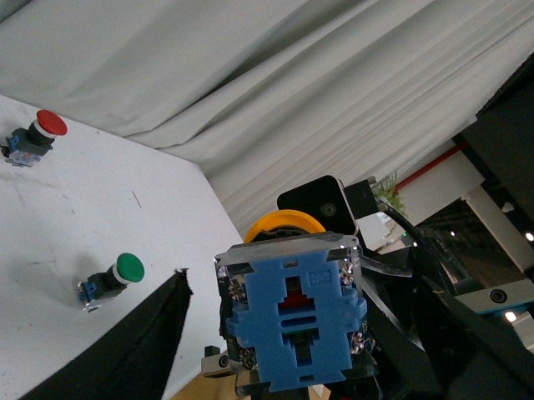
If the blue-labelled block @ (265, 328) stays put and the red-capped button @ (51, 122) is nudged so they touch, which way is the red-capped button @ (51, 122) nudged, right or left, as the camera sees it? right
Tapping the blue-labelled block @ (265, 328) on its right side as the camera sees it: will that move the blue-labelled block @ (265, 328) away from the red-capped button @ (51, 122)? no
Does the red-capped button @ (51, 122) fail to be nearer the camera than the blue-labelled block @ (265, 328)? yes
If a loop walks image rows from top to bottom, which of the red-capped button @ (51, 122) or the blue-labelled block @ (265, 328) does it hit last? the blue-labelled block
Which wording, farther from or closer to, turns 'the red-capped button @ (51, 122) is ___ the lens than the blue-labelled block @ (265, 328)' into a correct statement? farther from
